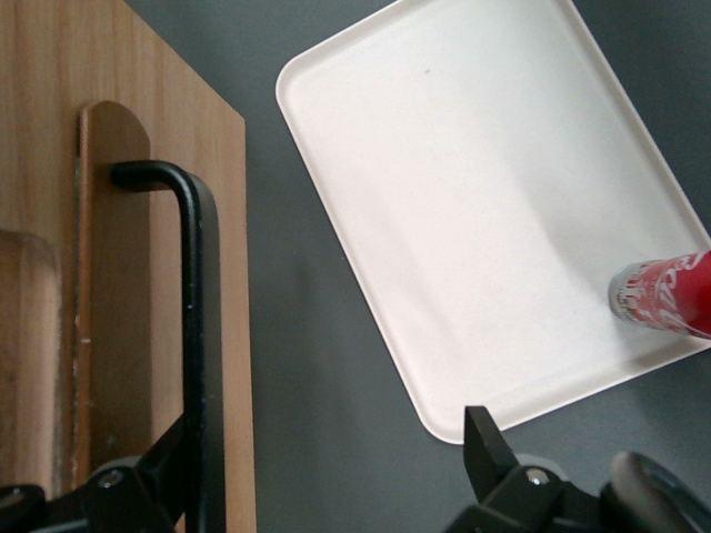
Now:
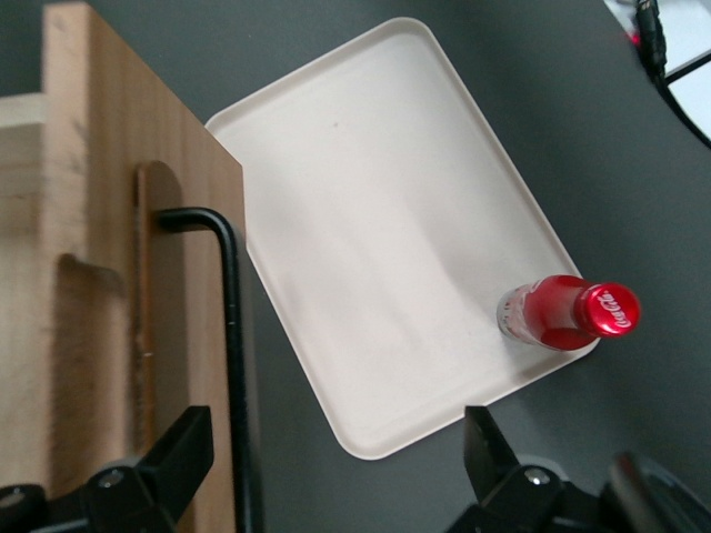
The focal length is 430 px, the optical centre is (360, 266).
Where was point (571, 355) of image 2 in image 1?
[700, 344]
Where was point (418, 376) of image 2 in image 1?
[513, 357]
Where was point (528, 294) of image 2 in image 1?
[681, 271]
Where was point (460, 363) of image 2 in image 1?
[562, 345]
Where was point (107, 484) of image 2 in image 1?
on the gripper
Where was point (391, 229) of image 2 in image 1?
[489, 192]
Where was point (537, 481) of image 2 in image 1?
on the gripper
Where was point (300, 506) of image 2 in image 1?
[377, 487]
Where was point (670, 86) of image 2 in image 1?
out of view
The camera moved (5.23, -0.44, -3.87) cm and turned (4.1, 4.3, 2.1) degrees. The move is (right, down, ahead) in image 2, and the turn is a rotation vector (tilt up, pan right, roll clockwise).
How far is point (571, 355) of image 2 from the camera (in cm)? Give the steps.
In image 1: (700, 344)
Lens distortion: small
Without the rotation = (700, 344) rotated by (-4.1, -4.3, -2.1) degrees = (658, 360)
Disparity in x = 658 - 571 = 87 px
Pixels from centre = 658 - 360 = 298 px
Depth = (focal length * move right - pixels from centre * move ahead) / disparity = (430 * 5.23 - 298 * (-3.87)) / 87 = (2248.9 - (-1153.26)) / 87 = 3402.16 / 87 = 39.1 cm
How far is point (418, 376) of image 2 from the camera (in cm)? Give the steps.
In image 1: (513, 357)
Lens distortion: small
Without the rotation = (513, 357) rotated by (-4.1, -4.3, -2.1) degrees = (484, 382)
Disparity in x = 484 - 418 = 66 px
Pixels from centre = 484 - 360 = 124 px
Depth = (focal length * move right - pixels from centre * move ahead) / disparity = (430 * 5.23 - 124 * (-3.87)) / 66 = (2248.9 - (-479.88)) / 66 = 2728.78 / 66 = 41.3 cm
